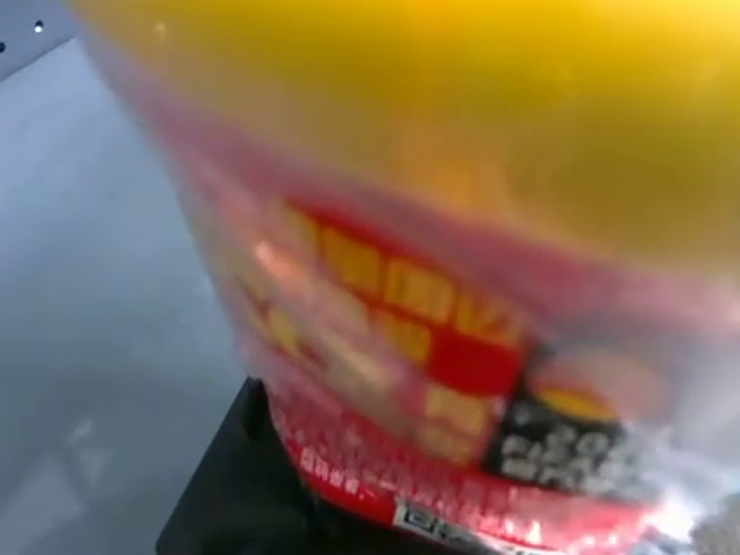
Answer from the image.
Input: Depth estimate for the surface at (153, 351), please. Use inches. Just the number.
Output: 8.6
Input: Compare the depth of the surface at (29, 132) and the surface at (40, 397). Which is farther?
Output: surface at (29, 132)
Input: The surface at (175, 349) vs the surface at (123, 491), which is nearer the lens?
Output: surface at (123, 491)
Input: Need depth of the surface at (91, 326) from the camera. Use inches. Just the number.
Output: 8.8
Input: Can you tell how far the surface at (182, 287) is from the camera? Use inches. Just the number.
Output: 9.4
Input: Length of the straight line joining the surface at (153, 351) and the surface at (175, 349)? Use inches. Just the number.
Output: 0.3
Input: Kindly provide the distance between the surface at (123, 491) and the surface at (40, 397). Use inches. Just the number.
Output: 1.8
